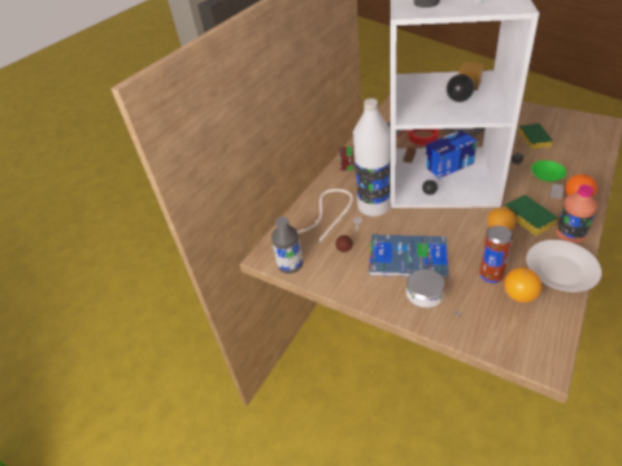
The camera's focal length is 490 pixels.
How far is the book near <408, 255> from where the picture was taken? 1.142 meters
Compared with the point at <590, 445>, is the ball near <460, 87> closer to the camera? Write 1 for yes and 0 for no. 1
More than 2 meters between the camera and the can near <495, 253>? Write 1 for yes and 0 for no. 0
Depth of the bottle near <577, 214> from the viewer? 1.067 meters
What depth does the camera see the point at <466, 181> at? 1.309 meters
